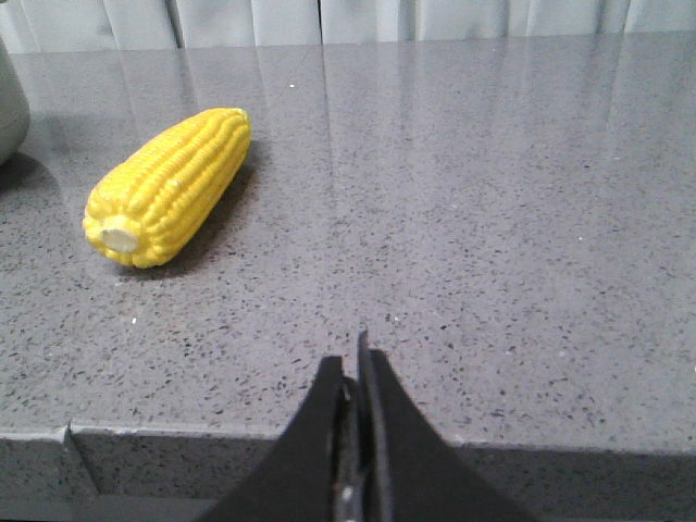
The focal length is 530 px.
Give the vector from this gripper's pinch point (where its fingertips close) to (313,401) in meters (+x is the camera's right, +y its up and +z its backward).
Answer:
(-0.008, 0.006, 0.025)

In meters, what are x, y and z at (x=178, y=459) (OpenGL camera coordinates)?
(-0.059, -0.075, -0.192)

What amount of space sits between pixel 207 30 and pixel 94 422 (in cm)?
65.8

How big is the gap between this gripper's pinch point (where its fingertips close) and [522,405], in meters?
0.10

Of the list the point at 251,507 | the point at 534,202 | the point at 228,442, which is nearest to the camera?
the point at 251,507

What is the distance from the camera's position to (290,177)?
1.195 feet

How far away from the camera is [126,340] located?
0.23 meters

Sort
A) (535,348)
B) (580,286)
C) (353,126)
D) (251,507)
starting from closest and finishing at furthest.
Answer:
(251,507)
(535,348)
(580,286)
(353,126)

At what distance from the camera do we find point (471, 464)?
179mm

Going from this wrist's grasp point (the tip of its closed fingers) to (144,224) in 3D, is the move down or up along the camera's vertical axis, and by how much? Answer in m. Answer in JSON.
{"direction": "up", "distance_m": 0.043}

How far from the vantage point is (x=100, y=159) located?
0.41m

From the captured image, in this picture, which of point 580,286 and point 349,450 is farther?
point 580,286

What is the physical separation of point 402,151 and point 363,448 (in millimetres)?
317

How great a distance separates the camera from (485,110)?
0.46 metres

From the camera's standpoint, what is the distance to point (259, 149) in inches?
16.17

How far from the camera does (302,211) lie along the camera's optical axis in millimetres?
320

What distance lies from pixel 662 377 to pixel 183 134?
0.26 metres

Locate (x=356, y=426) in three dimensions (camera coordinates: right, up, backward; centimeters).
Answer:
(0.2, -3.3, -9.9)

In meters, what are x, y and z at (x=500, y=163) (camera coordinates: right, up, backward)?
(0.106, 0.058, -0.366)

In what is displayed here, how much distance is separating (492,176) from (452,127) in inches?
3.74

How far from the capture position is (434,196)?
0.33 metres

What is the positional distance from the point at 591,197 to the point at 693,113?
189 mm

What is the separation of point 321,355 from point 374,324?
0.03 meters

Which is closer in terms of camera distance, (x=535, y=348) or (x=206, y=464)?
(x=206, y=464)

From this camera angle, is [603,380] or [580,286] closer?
[603,380]

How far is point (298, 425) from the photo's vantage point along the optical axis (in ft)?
0.28

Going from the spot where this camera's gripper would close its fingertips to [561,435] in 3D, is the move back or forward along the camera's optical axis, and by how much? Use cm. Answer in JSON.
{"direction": "forward", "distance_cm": 6.1}
